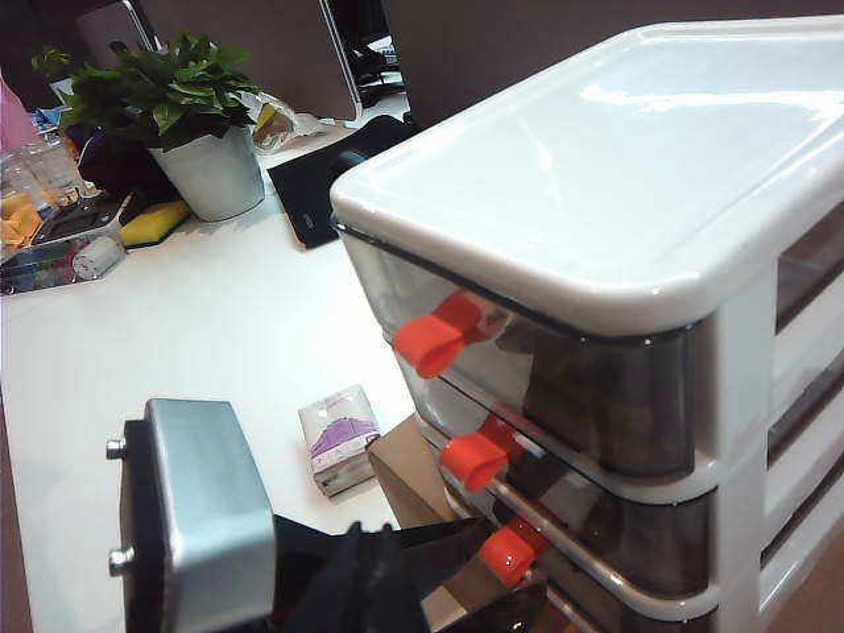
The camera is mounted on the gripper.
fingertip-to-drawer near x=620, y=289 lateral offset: 43 mm to the right.
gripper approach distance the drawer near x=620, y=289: 36 mm.
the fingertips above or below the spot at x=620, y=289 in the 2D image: Below.
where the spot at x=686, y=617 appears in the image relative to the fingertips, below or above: Below.
